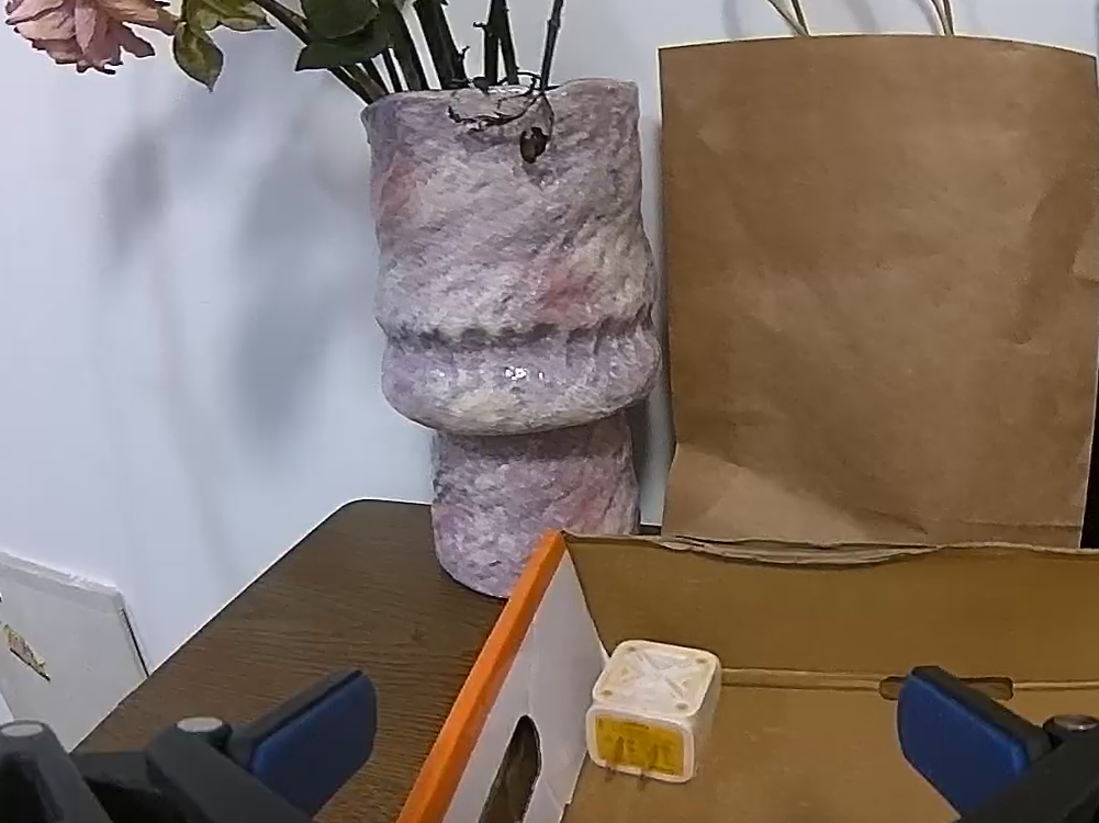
Question: In a vertically flipped version of this photo, is the brown bag at pixel (x=881, y=290) on the left or right?
Answer: right

Question: If this image were split down the middle into two tiles, which tile would hold the part of the brown bag at pixel (x=881, y=290), right or left?
Answer: right

